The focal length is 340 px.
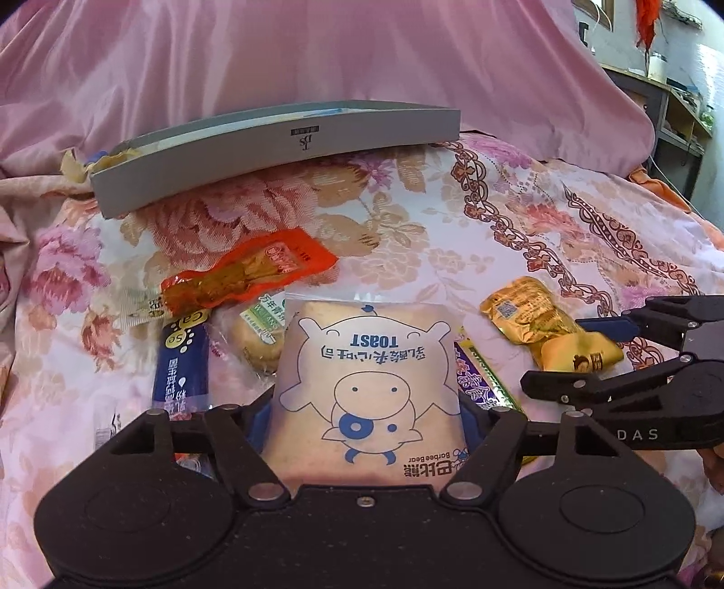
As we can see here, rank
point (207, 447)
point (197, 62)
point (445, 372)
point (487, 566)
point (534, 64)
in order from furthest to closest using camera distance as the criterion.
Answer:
point (534, 64), point (197, 62), point (445, 372), point (207, 447), point (487, 566)

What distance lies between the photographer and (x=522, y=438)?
0.080 metres

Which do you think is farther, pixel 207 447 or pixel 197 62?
pixel 197 62

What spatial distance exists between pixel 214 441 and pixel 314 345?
2.87 inches

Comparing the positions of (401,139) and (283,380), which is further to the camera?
(401,139)

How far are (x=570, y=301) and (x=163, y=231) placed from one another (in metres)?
0.354

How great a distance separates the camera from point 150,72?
314mm

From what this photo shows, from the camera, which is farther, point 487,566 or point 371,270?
point 371,270

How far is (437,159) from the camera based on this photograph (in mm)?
330

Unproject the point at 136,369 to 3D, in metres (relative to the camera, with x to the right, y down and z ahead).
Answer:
(-0.158, 0.039, 0.193)

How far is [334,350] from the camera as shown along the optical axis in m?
0.141

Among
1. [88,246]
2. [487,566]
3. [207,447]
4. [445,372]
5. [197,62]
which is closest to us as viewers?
[487,566]

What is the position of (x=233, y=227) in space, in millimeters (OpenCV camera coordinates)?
(-114, -73, 271)

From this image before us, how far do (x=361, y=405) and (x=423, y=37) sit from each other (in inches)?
26.74

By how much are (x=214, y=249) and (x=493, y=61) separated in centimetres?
64.2

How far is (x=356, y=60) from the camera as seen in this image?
0.465 meters

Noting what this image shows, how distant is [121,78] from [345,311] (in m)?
0.518

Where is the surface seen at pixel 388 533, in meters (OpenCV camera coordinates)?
(0.004, 0.039, 0.050)

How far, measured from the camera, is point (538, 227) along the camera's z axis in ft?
1.142

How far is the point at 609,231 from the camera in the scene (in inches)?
14.05

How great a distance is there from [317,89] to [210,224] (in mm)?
350

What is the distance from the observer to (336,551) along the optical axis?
0.046m

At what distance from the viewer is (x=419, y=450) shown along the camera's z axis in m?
0.111
